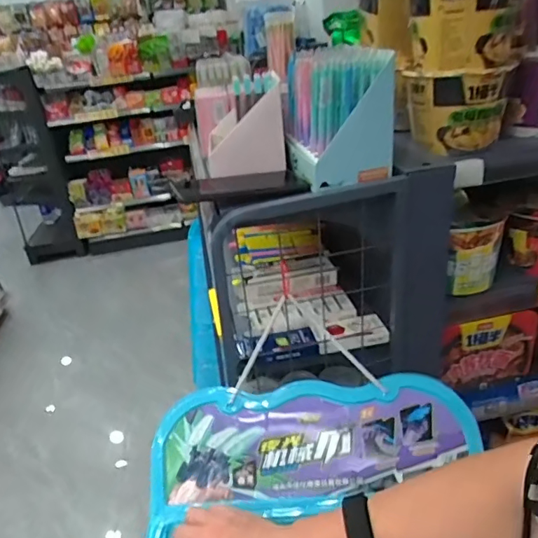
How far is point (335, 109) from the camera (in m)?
0.587
